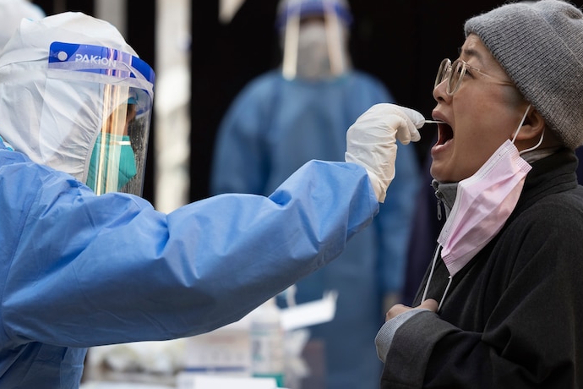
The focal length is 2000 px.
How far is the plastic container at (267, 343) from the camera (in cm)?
549.6
